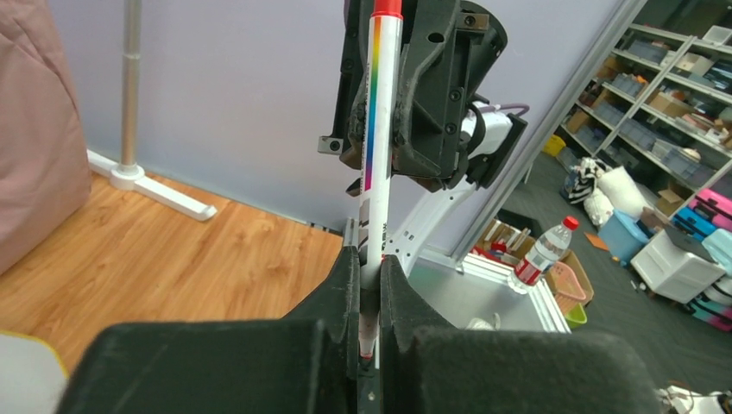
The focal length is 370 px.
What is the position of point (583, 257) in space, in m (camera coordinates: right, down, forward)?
(1.860, 0.412, 3.269)

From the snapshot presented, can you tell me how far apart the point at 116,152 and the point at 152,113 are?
0.462 ft

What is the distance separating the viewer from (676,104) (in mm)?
4087

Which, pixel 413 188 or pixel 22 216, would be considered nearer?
pixel 22 216

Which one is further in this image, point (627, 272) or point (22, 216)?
point (627, 272)

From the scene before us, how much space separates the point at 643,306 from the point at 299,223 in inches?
127.62

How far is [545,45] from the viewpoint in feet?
2.241

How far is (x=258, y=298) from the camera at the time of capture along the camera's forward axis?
63.5 cm

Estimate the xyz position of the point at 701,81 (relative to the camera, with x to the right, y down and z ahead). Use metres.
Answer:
(3.480, -1.370, 3.898)

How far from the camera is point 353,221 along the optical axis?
917mm

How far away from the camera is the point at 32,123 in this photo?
0.406m

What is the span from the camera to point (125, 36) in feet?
1.869

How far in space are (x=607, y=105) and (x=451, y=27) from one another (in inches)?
224.52

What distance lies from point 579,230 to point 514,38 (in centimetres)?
360.5

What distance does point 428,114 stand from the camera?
0.602ft

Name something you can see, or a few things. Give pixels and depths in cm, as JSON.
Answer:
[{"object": "marker", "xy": [373, 172], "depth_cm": 12.7}]

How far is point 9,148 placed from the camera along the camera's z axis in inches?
15.72

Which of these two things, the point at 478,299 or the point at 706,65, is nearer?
the point at 478,299
